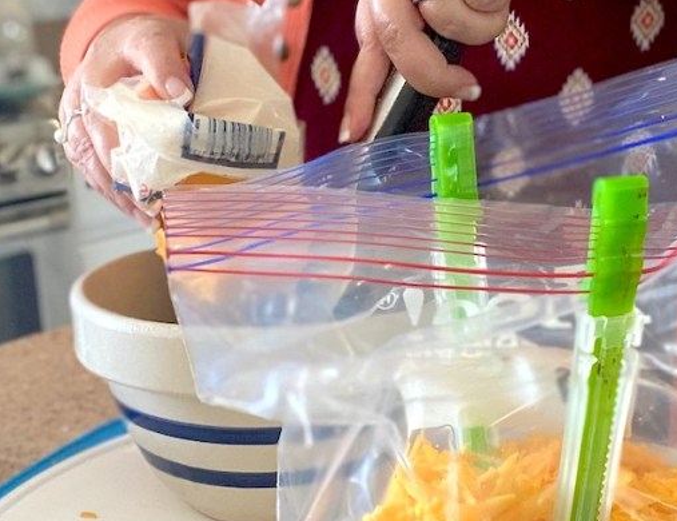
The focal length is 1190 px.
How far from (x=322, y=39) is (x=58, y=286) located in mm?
1511

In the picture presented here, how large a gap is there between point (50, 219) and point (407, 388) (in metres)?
1.87

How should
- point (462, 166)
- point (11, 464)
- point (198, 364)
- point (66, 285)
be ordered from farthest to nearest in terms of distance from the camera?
point (66, 285) → point (11, 464) → point (462, 166) → point (198, 364)

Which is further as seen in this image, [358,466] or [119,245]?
[119,245]

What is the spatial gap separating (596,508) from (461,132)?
0.54 feet

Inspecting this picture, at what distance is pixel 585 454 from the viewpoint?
430 mm

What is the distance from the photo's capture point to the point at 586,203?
597 millimetres

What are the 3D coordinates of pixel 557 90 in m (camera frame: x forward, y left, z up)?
(0.77, -0.14, 0.11)

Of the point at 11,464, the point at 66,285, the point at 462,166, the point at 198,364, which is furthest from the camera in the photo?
the point at 66,285

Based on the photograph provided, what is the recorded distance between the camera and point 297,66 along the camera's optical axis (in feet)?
2.71

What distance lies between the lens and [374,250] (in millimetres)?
435

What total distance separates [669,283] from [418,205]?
0.11m

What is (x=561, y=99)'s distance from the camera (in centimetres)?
62

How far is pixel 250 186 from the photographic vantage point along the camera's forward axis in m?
0.51

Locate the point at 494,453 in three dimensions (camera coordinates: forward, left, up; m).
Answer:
(0.45, -0.06, -0.07)

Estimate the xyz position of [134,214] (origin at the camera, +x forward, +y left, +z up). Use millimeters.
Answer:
(666, 113, 25)

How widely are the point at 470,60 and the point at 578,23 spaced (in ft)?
0.24

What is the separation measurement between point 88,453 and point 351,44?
33 centimetres

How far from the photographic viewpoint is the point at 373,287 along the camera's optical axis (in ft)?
1.42

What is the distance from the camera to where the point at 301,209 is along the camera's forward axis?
18.3 inches

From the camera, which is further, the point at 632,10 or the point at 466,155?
the point at 632,10

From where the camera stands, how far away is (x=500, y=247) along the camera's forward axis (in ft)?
1.46

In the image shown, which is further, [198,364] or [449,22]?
[449,22]
